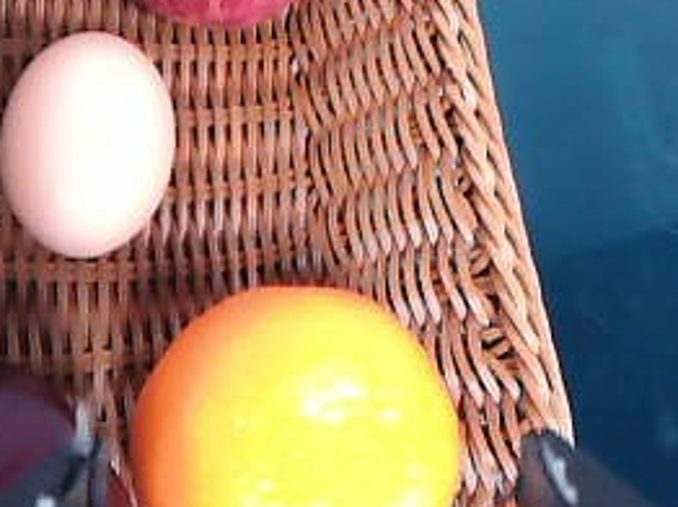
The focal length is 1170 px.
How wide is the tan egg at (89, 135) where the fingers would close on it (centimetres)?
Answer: Approximately 4.2 cm.
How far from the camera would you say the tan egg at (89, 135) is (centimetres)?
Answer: Somewhere near 28.6 cm.
